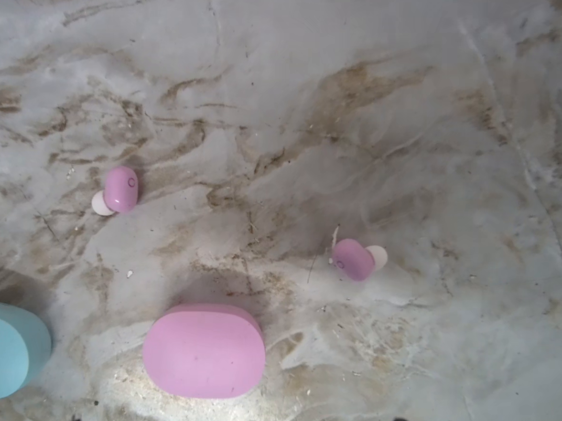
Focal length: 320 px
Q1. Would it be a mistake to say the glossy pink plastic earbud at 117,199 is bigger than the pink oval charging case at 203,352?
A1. yes

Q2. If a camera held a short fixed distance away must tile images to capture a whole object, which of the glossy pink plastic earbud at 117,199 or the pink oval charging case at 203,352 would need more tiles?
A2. the pink oval charging case

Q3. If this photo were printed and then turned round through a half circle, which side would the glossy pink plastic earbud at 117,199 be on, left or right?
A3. right

